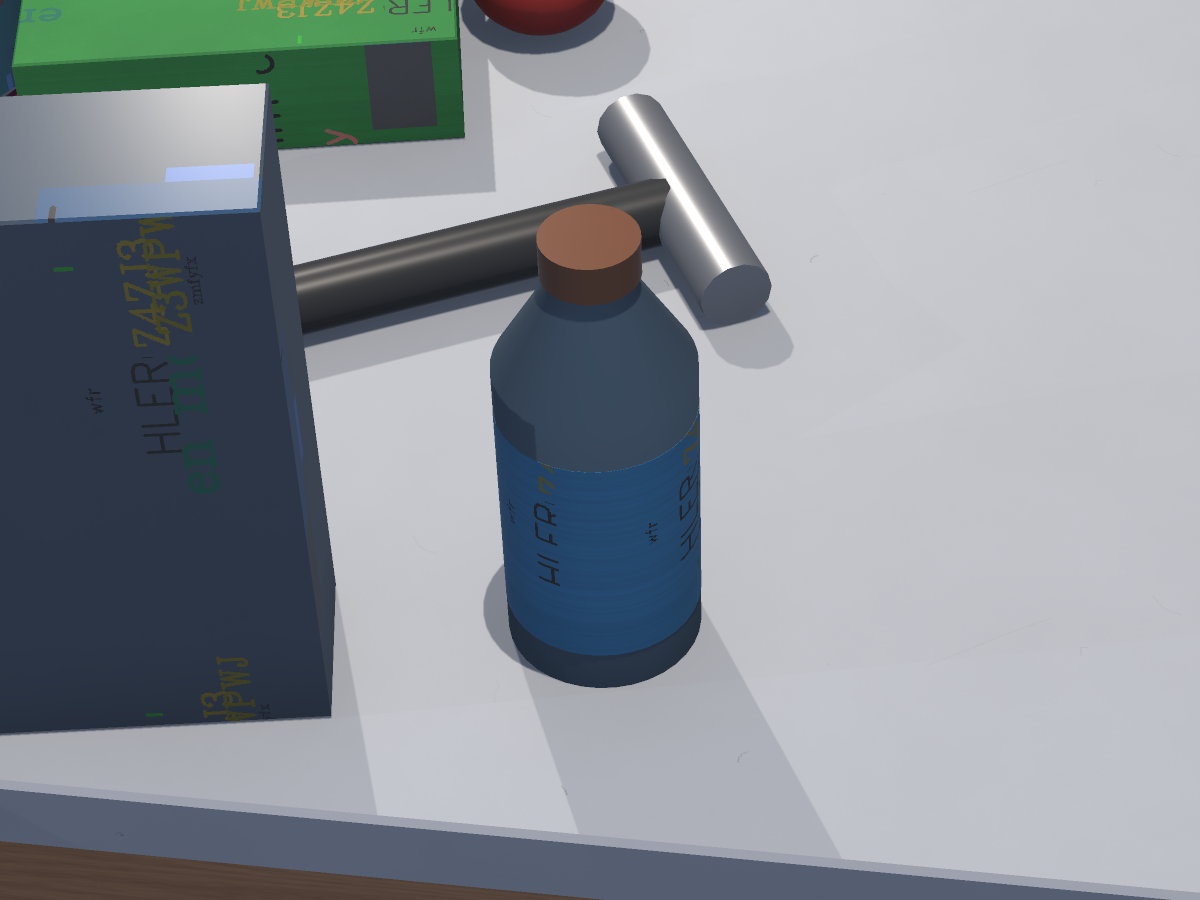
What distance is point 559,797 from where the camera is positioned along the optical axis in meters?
0.867

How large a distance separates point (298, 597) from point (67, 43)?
1.056 ft

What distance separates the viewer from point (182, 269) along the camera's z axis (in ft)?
2.523

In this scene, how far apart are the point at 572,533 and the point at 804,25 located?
14.79 inches

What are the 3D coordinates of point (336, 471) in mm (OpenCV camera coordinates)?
(-90, 7, 976)

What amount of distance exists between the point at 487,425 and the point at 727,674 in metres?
0.143

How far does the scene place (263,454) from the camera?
81.6cm

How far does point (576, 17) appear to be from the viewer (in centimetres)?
114.0

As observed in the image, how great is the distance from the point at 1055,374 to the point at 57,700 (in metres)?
0.362

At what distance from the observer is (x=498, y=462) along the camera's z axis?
0.863m

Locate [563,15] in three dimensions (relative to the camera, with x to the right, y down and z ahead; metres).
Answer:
(-0.014, -0.172, 1.135)

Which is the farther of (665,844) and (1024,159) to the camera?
(1024,159)

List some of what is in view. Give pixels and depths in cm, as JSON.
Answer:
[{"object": "bottle", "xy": [598, 461], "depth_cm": 83.3}]

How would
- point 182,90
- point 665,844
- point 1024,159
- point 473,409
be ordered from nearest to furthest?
1. point 182,90
2. point 665,844
3. point 473,409
4. point 1024,159

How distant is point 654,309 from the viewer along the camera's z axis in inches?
32.72

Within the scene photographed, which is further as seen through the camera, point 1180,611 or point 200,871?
point 200,871

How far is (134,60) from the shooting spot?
42.40 inches

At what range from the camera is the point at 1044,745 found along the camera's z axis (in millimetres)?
876
